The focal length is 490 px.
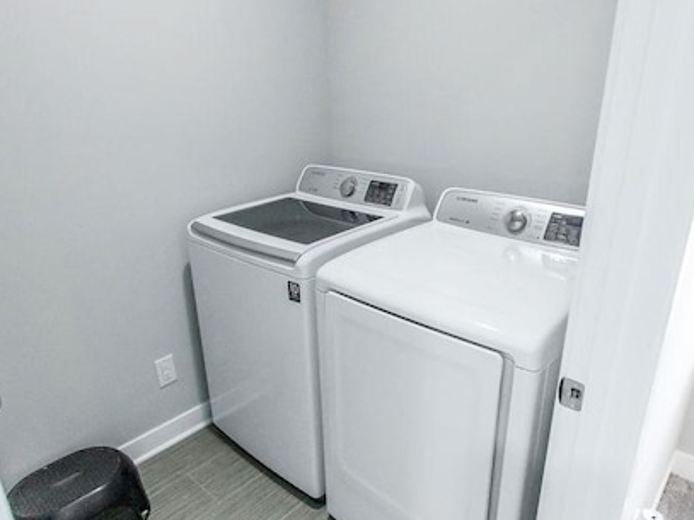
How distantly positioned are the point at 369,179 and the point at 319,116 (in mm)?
470

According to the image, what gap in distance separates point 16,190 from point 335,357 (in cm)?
107

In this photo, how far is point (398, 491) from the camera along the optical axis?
1337mm

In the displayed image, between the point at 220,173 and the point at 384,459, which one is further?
the point at 220,173

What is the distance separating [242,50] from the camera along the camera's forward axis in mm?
1923

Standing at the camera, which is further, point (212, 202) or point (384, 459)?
point (212, 202)

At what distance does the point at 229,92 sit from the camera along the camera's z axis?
75.6 inches

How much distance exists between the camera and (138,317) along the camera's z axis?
1873mm

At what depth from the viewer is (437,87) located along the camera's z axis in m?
1.90

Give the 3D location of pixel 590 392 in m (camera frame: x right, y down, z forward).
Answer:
(0.43, 0.23, 0.84)

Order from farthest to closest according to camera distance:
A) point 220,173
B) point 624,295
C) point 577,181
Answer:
point 220,173 → point 577,181 → point 624,295

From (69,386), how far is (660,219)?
1.83m

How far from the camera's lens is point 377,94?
6.86 ft

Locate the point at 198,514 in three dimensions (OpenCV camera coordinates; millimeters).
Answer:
(-528, 910, 1751)

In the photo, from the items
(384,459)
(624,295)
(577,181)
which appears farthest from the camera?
(577,181)

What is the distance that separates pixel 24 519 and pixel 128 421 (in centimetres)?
49

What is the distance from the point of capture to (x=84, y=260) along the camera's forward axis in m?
1.69

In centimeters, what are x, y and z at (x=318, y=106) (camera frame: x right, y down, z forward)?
(-13, -69, 225)

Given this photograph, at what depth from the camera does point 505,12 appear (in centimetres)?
167

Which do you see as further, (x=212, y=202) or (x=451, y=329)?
(x=212, y=202)

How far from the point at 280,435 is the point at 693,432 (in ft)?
5.11

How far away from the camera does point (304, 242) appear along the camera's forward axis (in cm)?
157

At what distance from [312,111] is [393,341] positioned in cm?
137
